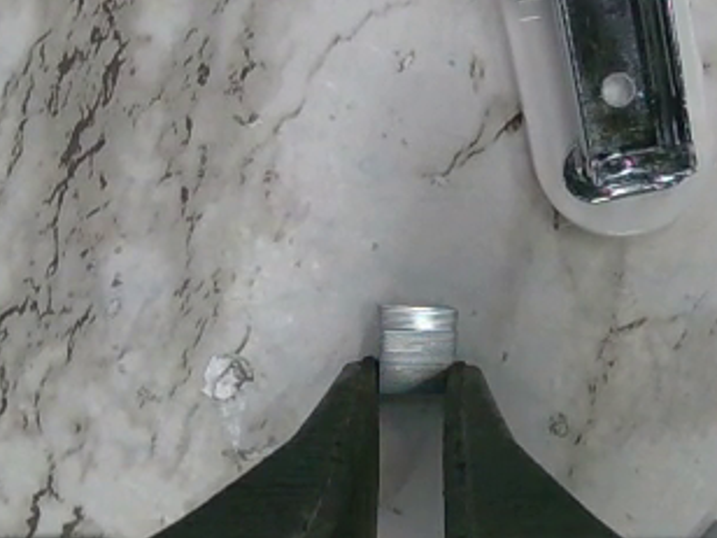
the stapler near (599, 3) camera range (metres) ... 0.122
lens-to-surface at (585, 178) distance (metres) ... 0.133
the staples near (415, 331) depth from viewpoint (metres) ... 0.148
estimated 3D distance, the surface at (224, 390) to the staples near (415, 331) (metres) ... 0.034
